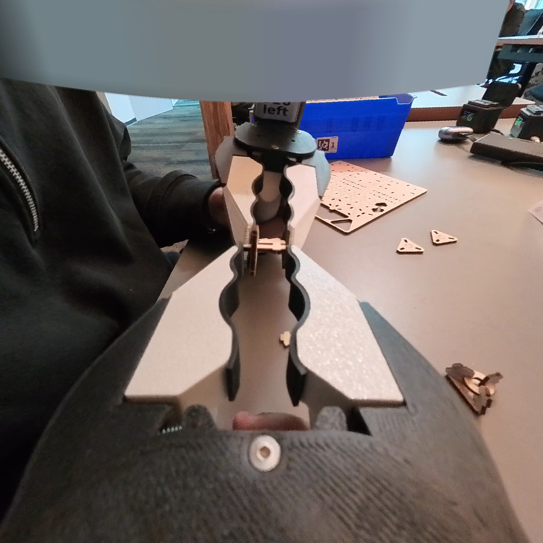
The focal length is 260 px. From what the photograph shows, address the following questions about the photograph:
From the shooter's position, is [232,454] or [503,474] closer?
[232,454]

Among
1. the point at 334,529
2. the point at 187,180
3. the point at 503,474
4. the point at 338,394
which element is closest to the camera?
the point at 334,529

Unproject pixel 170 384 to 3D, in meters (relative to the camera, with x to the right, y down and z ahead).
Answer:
(-0.025, 0.028, 0.065)

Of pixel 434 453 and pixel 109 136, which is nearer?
pixel 434 453

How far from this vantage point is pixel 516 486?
151mm

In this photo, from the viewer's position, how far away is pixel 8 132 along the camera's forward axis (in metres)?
0.164

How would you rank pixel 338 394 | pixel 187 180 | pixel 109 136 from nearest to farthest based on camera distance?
1. pixel 338 394
2. pixel 109 136
3. pixel 187 180

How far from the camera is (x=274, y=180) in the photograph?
0.781ft

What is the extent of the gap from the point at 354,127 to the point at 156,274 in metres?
0.436

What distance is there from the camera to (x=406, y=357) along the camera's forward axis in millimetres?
74

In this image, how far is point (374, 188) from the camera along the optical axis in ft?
1.391

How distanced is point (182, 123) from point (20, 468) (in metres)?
4.458

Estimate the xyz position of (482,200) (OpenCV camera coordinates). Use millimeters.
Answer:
(306, -105, 390)

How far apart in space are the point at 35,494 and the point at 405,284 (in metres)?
0.286

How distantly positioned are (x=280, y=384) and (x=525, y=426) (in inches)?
6.21

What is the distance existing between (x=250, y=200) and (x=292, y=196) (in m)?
0.031

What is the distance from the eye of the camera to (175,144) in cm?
306.6

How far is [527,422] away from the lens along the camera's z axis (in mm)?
174

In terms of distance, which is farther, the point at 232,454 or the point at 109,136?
the point at 109,136

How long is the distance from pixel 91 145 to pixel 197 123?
414.0 centimetres

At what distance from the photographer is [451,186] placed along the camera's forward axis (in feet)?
1.399

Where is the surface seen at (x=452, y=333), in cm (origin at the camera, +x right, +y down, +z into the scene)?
(15.1, 5.1, 22.5)

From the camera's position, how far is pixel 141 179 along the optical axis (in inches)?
13.70
